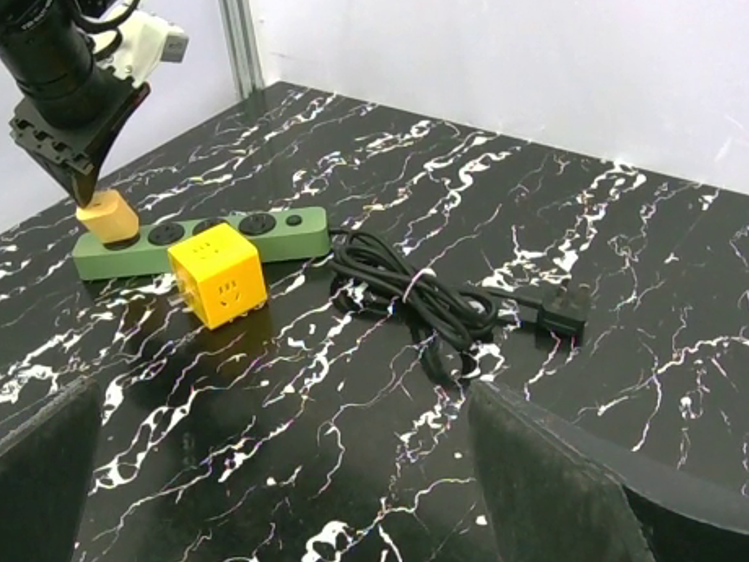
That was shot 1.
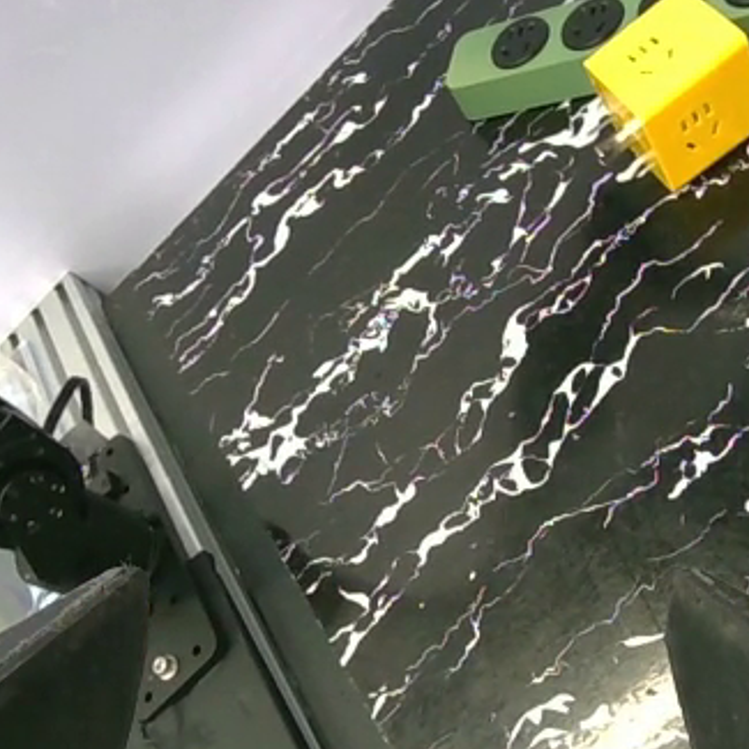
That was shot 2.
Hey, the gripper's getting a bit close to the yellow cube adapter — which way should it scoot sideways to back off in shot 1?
right
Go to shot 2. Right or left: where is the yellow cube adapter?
right
